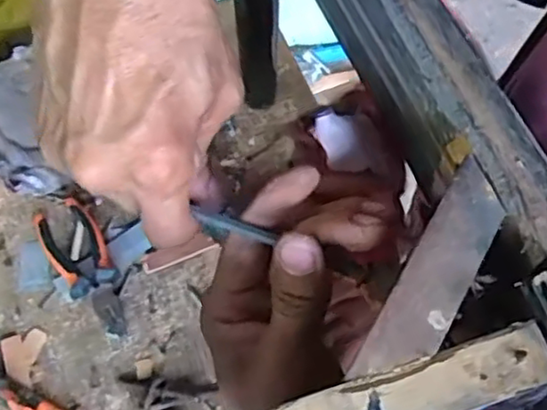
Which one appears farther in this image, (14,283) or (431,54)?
(14,283)

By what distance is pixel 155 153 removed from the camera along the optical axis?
0.786ft

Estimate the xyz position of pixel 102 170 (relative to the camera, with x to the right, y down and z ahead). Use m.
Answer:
(-0.063, -0.013, 0.242)

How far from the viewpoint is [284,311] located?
10.45 inches

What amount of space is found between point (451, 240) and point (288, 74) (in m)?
0.559

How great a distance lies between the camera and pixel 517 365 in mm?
206

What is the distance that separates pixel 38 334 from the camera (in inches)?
25.47

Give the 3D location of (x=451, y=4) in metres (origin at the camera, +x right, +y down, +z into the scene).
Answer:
(0.395, -0.447, 1.442)

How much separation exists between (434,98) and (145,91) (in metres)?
0.114

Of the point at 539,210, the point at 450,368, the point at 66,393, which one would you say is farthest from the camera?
the point at 66,393

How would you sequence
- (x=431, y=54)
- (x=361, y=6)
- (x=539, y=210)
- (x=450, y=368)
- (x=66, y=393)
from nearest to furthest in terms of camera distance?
1. (x=450, y=368)
2. (x=539, y=210)
3. (x=431, y=54)
4. (x=361, y=6)
5. (x=66, y=393)

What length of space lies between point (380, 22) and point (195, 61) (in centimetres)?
9.0

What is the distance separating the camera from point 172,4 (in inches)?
9.50

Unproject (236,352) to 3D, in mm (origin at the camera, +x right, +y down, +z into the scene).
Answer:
(-16, 65, 287)

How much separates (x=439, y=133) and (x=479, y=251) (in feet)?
0.205

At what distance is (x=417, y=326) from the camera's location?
21.5cm

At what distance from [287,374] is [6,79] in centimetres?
61.0

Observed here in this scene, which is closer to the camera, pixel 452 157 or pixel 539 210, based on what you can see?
pixel 539 210

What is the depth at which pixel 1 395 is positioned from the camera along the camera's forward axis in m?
0.602

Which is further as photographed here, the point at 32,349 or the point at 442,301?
the point at 32,349

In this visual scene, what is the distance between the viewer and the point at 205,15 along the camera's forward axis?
9.78 inches

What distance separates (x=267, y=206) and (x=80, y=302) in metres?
0.434

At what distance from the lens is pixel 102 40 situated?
9.30 inches
